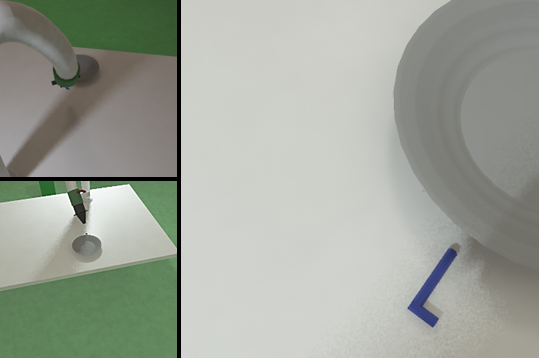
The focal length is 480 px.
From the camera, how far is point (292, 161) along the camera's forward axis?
0.755ft

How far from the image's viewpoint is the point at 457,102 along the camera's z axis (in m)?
0.242

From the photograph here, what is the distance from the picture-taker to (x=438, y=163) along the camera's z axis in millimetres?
217

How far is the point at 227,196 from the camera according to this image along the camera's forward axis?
22.2 cm

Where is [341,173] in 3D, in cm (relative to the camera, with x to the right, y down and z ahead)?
(-0.9, -0.3, 22.9)

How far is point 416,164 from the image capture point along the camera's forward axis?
0.209m

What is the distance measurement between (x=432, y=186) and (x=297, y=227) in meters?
0.063

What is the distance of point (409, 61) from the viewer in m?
0.233

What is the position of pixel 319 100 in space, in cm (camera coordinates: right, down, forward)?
(-2.0, -4.0, 24.5)

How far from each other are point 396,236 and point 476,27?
0.121m

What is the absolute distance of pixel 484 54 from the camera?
254mm

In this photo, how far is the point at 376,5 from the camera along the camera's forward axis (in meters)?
0.273

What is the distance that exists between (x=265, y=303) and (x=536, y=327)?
4.57 inches

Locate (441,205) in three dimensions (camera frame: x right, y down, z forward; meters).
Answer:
(0.034, 0.011, 0.202)

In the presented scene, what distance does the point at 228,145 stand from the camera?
0.232 metres

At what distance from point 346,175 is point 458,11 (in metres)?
0.106
